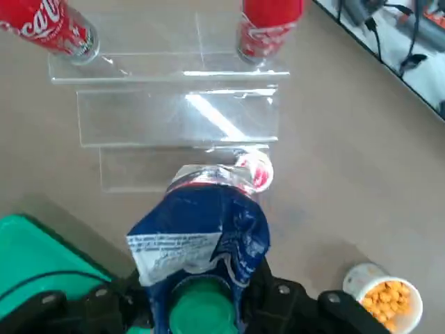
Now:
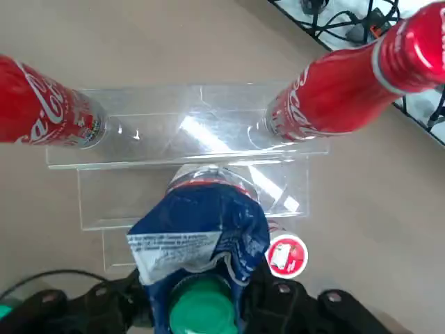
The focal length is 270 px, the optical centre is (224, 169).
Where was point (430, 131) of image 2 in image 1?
[402, 78]
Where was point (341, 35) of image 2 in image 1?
out of view
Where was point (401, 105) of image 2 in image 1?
[376, 52]
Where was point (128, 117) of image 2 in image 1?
[118, 38]
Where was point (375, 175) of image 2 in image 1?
[347, 118]
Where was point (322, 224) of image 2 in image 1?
[296, 160]
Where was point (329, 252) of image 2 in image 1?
[301, 186]
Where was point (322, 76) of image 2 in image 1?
out of view
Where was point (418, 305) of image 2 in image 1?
[379, 237]
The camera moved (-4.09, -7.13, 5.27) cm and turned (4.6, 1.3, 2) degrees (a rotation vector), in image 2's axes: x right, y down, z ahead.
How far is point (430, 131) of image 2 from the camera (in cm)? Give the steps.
In image 1: (402, 78)
Lens distortion: small
With the camera's turn undone = (402, 78) rotated by (-4.6, -1.3, -2) degrees = (386, 97)
Shift in x = 386 − 430 = -44 px
Pixels from centre = 386 − 224 = 162 px
Depth = (focal length × move right − pixels from centre × move ahead) / shift = (270 × (-4.09) − 162 × 5.27) / (-44) = (-1104.3 − 853.74) / (-44) = -1958.04 / (-44) = 44.5 cm
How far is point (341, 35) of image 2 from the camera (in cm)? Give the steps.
In image 1: out of view, so can't triangulate
Estimated depth ≈ 42.2 cm
